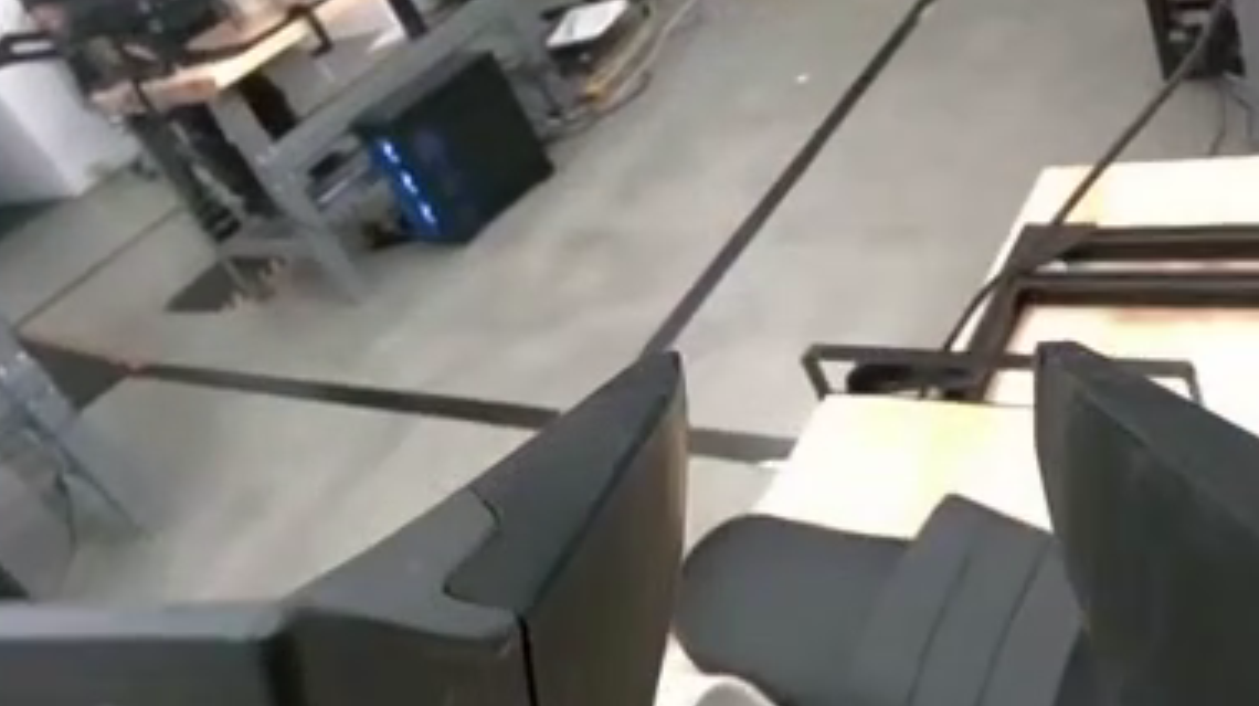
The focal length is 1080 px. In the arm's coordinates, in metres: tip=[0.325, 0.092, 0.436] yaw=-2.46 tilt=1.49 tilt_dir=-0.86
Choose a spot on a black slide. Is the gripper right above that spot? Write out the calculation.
Black slide: at (879, 628)
Spot straight below the gripper: below the picture
Gap right in the picture ≈ -0.046 m
Gap up in the picture ≈ 0.191 m
Picture right, in the arm's axes = (cos(yaw), sin(yaw)) = (cos(-2.46), sin(-2.46)) = (-0.777, -0.630)
Picture up, in the arm's axes = (-sin(yaw), cos(yaw)) = (0.630, -0.777)
Move = gap right · picture right + gap up · picture up = -0.046 · (-0.777, -0.630) + 0.191 · (0.630, -0.777) = (0.156, -0.119) m
Goal = tip + move = (0.325, 0.092) + (0.156, -0.119) = (0.481, -0.027) m
Distance to move = √(0.156² + (-0.119)²) = 0.196 m
Lined up (within 0.02 m)? 0.196 ≥ 0.02, so no
